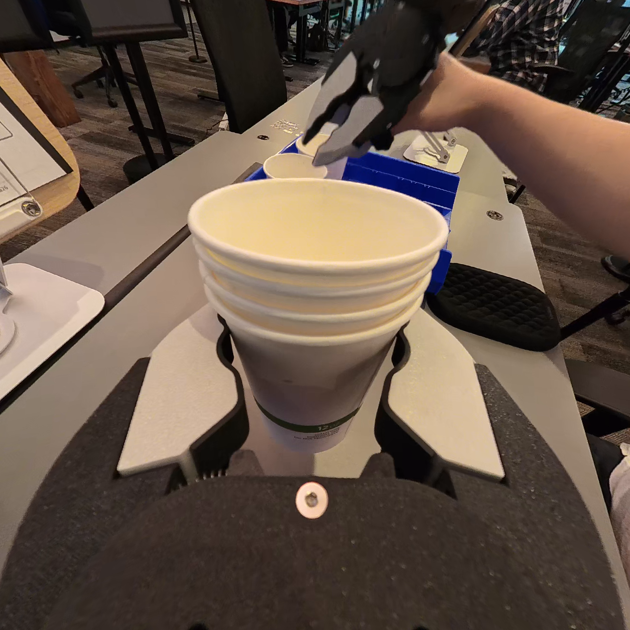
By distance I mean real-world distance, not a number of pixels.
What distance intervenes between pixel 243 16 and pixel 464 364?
4.563 ft

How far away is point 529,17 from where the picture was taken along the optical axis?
1366 mm

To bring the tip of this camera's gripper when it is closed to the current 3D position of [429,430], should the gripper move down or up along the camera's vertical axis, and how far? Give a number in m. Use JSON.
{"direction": "down", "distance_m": 0.037}

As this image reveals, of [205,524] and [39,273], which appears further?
[39,273]

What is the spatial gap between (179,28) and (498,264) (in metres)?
0.919

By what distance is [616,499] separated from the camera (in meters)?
0.355

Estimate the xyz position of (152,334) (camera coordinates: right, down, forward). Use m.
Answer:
(-0.195, 0.023, 0.317)

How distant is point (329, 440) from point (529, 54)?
221.2 cm

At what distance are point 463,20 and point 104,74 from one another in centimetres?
377.4

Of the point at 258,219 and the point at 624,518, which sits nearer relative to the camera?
the point at 258,219

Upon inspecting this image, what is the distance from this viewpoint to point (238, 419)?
7.1 centimetres

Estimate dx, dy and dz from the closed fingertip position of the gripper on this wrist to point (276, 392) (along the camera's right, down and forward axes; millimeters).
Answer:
(-15, 40, -34)

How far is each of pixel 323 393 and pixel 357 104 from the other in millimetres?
291

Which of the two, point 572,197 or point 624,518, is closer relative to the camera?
point 572,197

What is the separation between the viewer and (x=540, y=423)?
0.985 feet

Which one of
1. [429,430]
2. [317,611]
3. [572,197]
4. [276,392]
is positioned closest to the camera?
[317,611]

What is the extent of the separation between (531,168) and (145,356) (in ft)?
1.504

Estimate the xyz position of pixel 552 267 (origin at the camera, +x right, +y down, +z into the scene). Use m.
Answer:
(1.474, -0.294, 1.641)

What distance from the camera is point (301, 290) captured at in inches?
2.67

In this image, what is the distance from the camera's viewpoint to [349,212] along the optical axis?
0.427 ft

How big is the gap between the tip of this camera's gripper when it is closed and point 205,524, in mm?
110

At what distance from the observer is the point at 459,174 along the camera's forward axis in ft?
2.481

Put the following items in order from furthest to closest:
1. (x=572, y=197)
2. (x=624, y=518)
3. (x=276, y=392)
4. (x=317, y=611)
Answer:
(x=624, y=518)
(x=572, y=197)
(x=276, y=392)
(x=317, y=611)

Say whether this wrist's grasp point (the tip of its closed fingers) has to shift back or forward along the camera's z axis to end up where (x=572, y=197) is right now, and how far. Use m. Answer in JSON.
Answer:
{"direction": "forward", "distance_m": 0.116}

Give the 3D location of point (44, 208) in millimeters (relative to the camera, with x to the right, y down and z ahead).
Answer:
(-247, -98, 241)

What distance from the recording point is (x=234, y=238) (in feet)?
0.375

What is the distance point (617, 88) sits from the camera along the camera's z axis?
343.5cm
